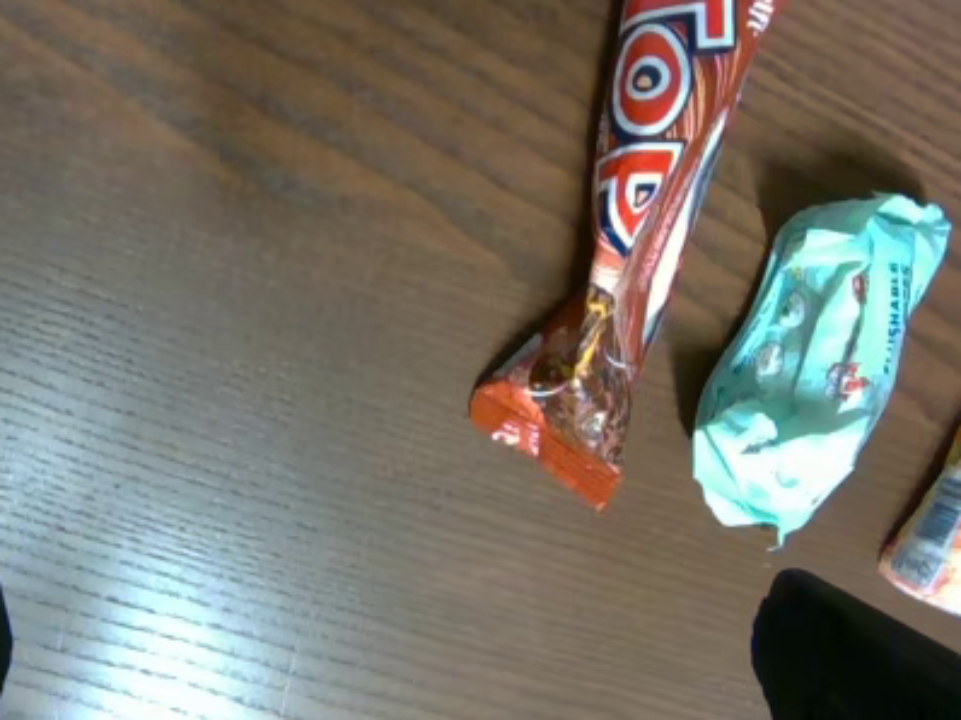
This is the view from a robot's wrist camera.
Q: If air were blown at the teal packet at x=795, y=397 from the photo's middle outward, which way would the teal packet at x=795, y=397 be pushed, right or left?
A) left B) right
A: B)
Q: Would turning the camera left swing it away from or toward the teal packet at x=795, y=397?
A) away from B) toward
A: A)
